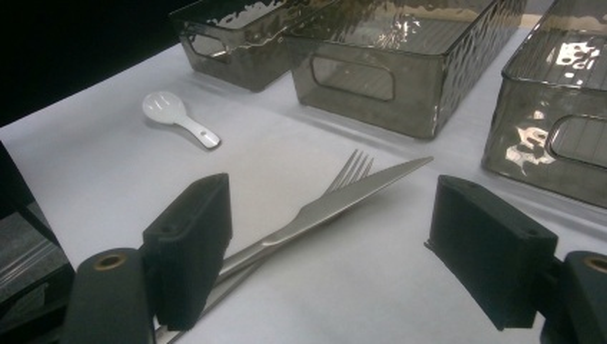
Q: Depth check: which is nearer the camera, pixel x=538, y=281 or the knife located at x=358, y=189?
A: pixel x=538, y=281
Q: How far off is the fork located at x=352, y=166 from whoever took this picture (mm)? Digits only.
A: 258
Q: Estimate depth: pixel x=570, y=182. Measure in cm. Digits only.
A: 19.1
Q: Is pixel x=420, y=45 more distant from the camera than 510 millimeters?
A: No
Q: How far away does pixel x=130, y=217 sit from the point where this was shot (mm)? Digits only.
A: 262
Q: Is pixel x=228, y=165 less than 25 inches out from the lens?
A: Yes
